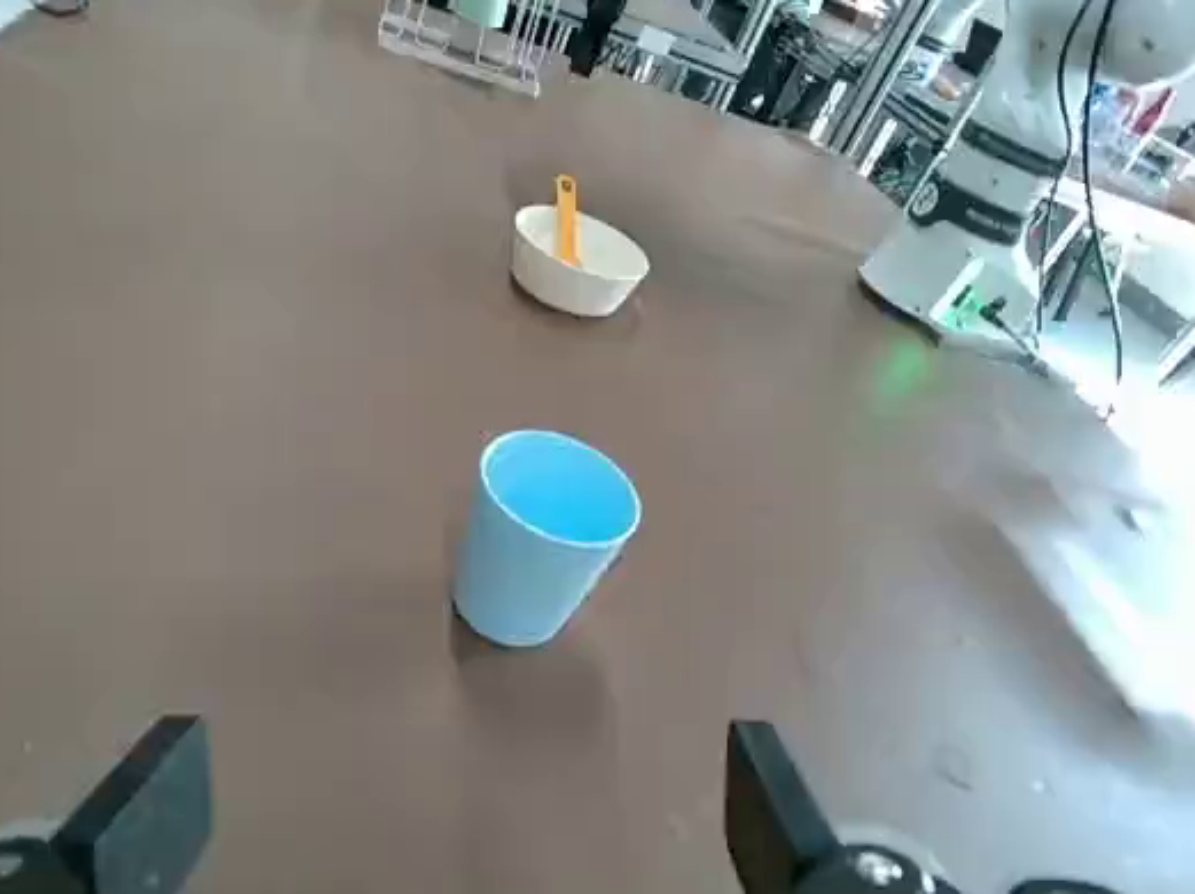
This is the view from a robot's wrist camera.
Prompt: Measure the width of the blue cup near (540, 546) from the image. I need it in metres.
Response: 0.065 m

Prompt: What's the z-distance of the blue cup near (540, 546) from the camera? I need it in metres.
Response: 0.372 m

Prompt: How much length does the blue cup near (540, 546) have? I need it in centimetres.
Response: 10.3 cm

